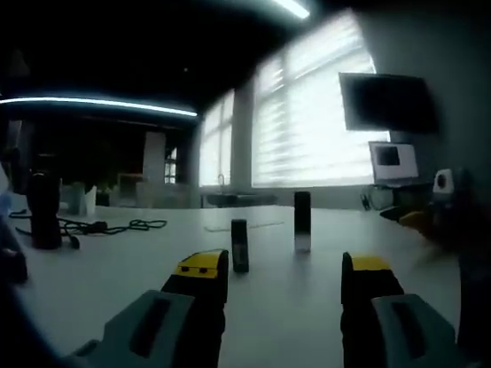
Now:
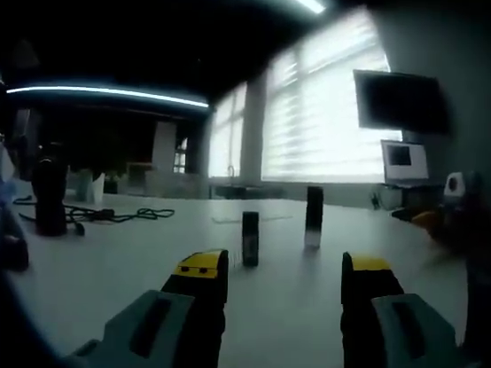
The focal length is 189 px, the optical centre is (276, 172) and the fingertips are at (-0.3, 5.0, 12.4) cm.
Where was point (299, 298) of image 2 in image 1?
[291, 301]
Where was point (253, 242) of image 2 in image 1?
[243, 249]
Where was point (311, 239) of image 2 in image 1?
[302, 244]
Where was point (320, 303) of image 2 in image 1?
[315, 306]
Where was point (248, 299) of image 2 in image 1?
[242, 303]
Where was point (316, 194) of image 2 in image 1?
[304, 199]
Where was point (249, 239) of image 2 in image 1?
[239, 247]
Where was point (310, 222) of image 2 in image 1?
[300, 226]
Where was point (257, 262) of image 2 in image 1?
[248, 268]
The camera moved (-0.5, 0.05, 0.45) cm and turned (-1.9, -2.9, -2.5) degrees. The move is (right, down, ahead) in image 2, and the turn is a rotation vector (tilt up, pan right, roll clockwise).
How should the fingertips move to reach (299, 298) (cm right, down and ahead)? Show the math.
Same point in image 1: (291, 301)
Lens distortion: too large to triangulate
Depth ~ 17.0 cm
Right of the camera ~ 2.4 cm
Down from the camera ~ 13.6 cm
Offset = (right, down, depth) - fingertips = (2.4, 13.6, 17.0) - (-0.3, 5.0, 12.4) = (2.7, 8.6, 4.6) cm
Between the fingers? no
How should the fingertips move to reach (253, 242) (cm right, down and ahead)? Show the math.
Same point in image 1: (243, 249)
Lens distortion: small
Without the rotation = (243, 249) rotated by (1.9, 2.9, 2.5) degrees = (250, 240)
Parallax in x = 250 - 253 = -3 px, too small to triangulate
Depth ~ 25.6 cm
Right of the camera ~ -3.2 cm
Down from the camera ~ 10.0 cm
Offset = (right, down, depth) - fingertips = (-3.2, 10.0, 25.6) - (-0.3, 5.0, 12.4) = (-2.9, 5.0, 13.2) cm
Between the fingers? no
